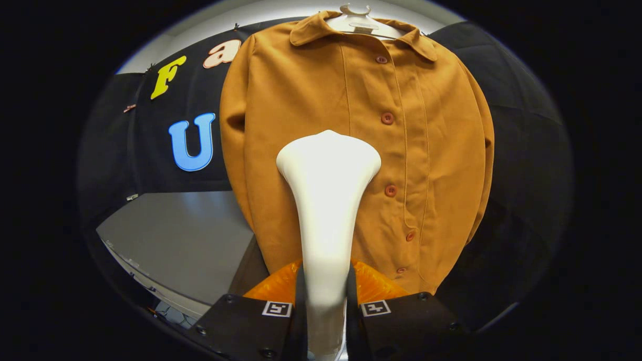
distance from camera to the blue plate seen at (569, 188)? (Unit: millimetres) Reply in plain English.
This image doesn't seem to have a blue plate in it.

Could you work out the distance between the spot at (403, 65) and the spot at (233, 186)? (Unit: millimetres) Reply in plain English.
I get 287 millimetres.

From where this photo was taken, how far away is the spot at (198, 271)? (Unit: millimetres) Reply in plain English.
About 125 millimetres.

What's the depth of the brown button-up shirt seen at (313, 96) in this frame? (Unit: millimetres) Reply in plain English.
178 millimetres from the camera.

